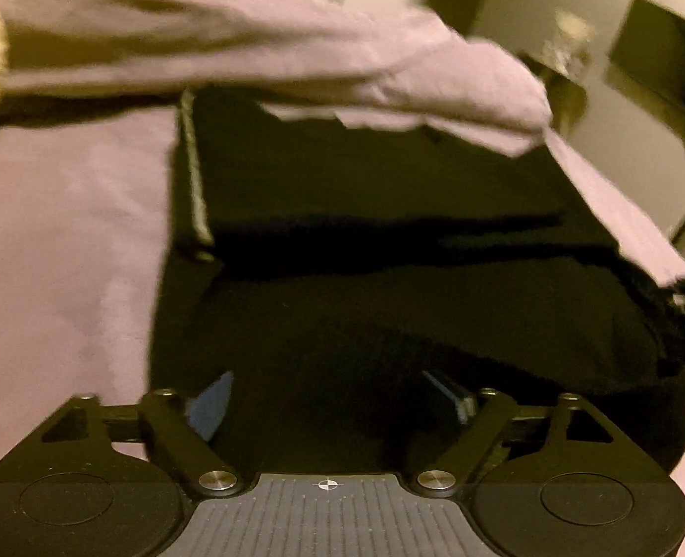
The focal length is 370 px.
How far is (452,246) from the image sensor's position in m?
0.291

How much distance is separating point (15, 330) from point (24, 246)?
0.080 meters

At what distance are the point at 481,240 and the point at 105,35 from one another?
477 millimetres

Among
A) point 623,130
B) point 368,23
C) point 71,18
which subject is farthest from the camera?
point 623,130

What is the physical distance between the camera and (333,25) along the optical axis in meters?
0.495

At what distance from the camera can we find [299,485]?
61 millimetres

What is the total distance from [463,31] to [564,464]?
140.34 inches

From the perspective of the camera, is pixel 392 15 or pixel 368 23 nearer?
pixel 368 23

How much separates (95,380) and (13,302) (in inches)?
3.59

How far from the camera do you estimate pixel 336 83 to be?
0.506 meters

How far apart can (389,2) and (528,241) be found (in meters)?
2.052

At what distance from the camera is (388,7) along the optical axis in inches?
67.79

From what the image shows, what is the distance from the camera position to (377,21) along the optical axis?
59.5 cm

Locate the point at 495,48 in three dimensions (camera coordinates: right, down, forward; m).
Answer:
(0.351, -0.523, 0.687)

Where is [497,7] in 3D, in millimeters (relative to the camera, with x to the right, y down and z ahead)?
(1268, -2180, 2251)

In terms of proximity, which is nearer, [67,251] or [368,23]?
[67,251]

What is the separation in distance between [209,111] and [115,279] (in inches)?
7.24

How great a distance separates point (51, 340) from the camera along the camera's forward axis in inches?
6.58

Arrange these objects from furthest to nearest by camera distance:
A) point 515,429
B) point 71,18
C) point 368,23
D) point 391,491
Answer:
point 368,23 → point 71,18 → point 515,429 → point 391,491

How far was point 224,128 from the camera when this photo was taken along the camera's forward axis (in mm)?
306

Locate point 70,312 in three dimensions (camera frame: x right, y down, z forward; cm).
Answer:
(-16.4, 1.9, 18.4)

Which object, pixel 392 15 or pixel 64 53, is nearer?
pixel 64 53

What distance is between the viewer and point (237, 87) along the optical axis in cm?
44.9
